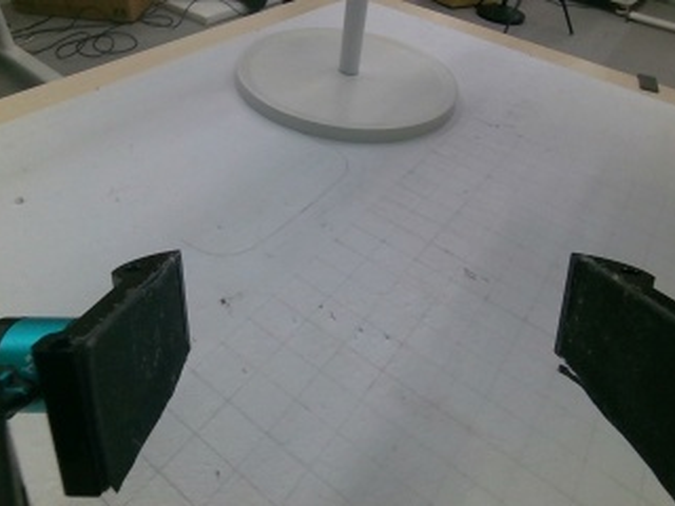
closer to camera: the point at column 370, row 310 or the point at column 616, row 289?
point at column 616, row 289
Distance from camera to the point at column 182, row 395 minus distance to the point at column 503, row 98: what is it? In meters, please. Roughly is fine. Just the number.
-0.25
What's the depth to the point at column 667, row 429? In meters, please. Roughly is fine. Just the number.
0.07
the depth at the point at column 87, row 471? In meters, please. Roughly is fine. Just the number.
0.06
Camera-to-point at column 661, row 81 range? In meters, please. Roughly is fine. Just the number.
2.24
